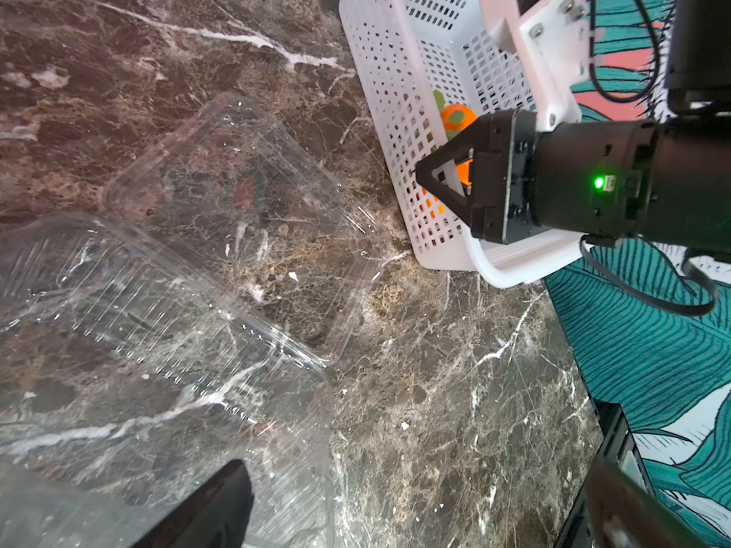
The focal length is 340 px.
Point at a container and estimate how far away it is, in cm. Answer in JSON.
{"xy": [227, 191], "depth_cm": 25.7}
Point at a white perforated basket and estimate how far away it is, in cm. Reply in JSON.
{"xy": [435, 53], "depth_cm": 45.1}
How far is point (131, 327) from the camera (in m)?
0.20
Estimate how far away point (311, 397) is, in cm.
26.4
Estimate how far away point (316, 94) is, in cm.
32.7
